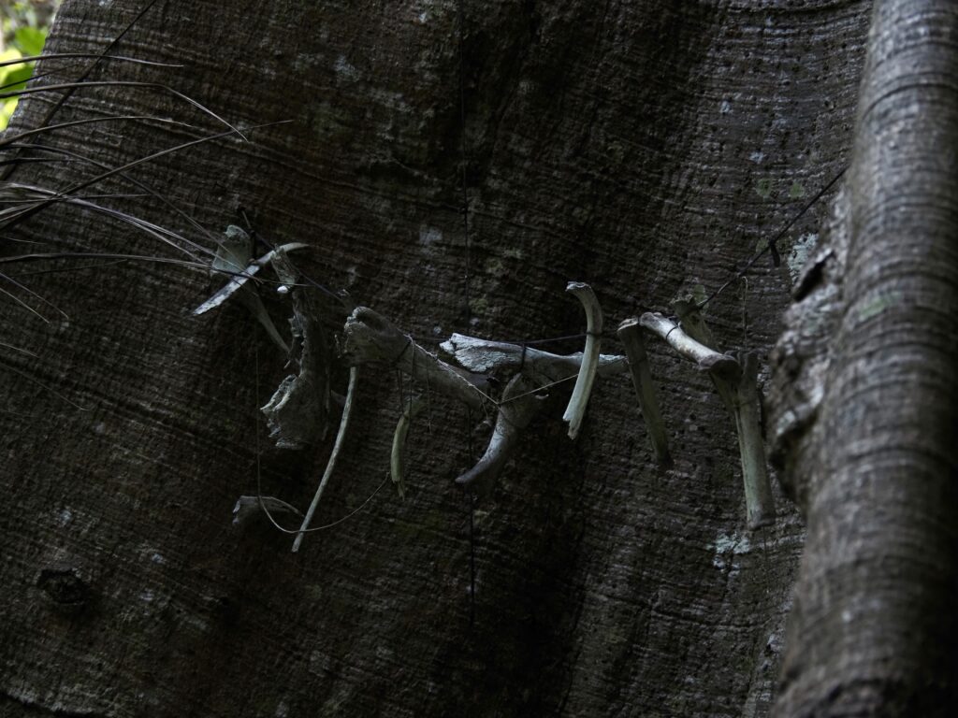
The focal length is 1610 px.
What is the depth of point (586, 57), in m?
2.184
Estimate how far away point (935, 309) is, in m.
1.413
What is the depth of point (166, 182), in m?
2.116
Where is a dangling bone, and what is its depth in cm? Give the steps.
Pixel: (733, 398)
Opposite edges: (681, 303), (773, 521)
Size in pixels = sqrt((773 - 681)^2 + (521 - 303)^2) = 237 px
Physical size ≈ 25.0 cm
Depth = focal length * physical size / size in pixels = 1610 * 25.0 / 237 = 169.8 cm
